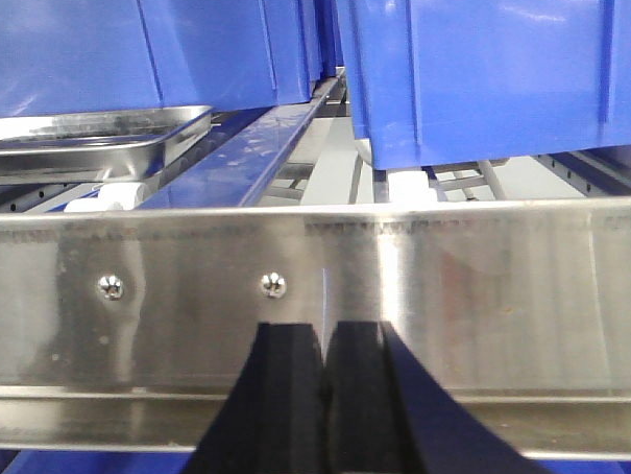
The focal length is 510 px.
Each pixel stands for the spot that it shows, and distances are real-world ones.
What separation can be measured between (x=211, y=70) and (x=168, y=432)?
331 mm

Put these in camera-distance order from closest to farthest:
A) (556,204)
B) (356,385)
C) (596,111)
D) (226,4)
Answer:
(356,385)
(556,204)
(596,111)
(226,4)

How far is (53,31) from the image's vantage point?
0.445 meters

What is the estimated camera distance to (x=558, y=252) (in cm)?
18.5

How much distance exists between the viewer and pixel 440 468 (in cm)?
6.8

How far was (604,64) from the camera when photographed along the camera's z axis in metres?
0.287

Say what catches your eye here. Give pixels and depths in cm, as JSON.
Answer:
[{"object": "blue bin", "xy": [489, 69], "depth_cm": 28.4}]

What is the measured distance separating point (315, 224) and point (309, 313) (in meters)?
0.034

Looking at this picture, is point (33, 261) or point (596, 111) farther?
point (596, 111)

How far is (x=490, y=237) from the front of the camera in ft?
0.609

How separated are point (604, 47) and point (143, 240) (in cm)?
26.4

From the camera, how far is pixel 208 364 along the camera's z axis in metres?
0.204

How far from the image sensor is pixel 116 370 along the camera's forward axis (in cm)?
20.9

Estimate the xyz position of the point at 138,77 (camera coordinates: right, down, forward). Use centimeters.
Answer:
(-15.8, -14.2, 45.9)

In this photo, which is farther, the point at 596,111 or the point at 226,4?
the point at 226,4

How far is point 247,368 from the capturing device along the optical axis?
9.9 centimetres

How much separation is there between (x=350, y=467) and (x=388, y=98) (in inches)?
10.33

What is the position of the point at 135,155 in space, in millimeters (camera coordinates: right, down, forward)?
(-134, -61, 385)
